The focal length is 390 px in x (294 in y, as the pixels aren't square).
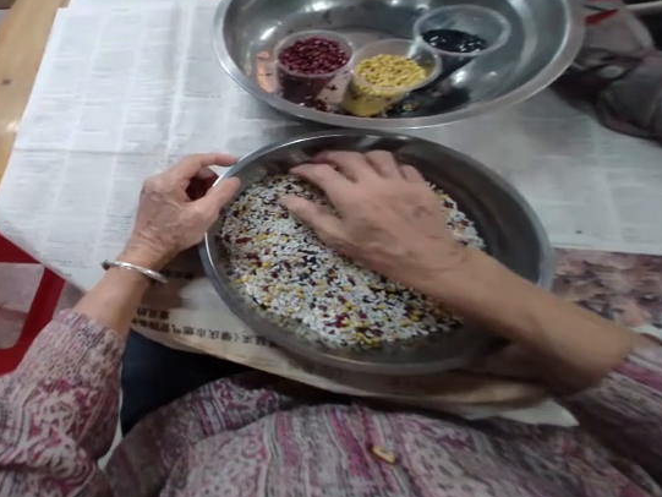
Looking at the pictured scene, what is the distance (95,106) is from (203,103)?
0.403ft

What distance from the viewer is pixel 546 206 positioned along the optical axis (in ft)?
1.485

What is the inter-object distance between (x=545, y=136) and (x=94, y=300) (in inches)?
17.41

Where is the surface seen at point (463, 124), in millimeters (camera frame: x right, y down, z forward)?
(114, -152, 437)

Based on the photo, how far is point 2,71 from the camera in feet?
1.083

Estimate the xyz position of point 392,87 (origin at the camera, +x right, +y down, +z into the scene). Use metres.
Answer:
(0.052, -0.177, 0.363)

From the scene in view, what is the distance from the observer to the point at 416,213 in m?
0.336

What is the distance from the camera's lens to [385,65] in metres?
0.370

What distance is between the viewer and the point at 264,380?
0.412 metres

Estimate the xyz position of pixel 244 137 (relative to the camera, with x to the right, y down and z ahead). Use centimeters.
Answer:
(-7.2, -14.3, 38.7)

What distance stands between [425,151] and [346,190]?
118mm

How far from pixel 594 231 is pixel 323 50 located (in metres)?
0.294

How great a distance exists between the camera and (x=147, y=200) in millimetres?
298

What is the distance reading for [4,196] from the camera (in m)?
0.315

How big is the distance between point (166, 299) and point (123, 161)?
0.606 feet

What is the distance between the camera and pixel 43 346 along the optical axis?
0.242 metres

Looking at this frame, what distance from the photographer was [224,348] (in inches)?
13.79
